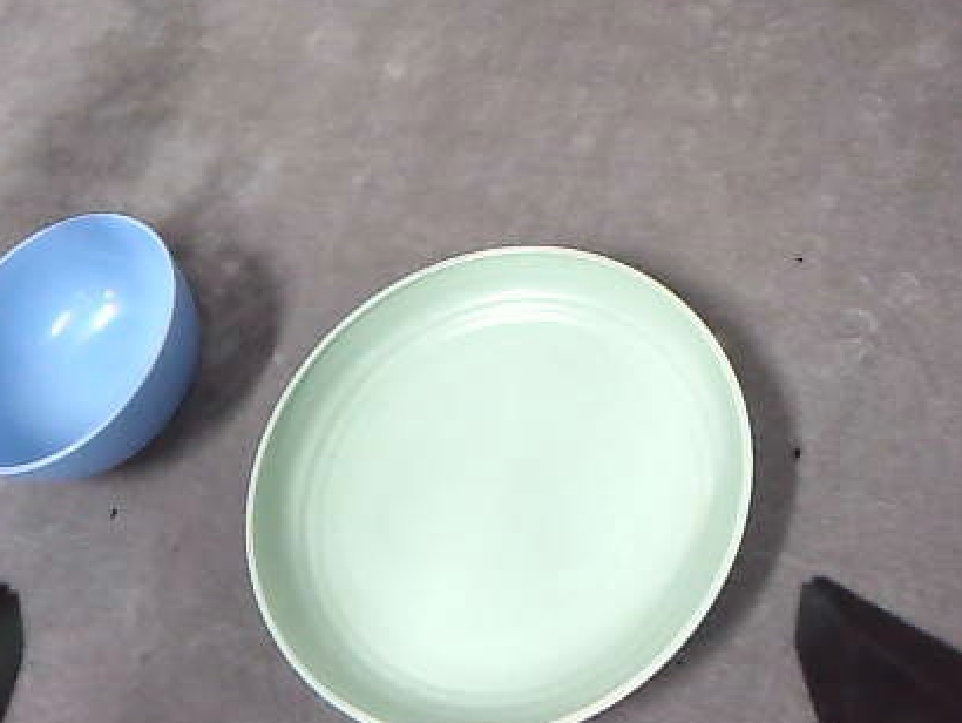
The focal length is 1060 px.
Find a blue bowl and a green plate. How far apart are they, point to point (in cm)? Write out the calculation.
Blue bowl: at (64, 365), depth ~ 53.3 cm
Green plate: at (500, 482), depth ~ 41.2 cm
Offset in the image plane ~ 21.4 cm
Depth offset = 53.3 - 41.2 = 12.1 cm
Total distance = sqrt(offset in the image plane**2 + depth offset**2) = sqrt(21.4**2 + 12.1**2) = 24.6 cm
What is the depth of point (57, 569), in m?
0.49
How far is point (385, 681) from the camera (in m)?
0.39
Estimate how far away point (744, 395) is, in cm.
39.9
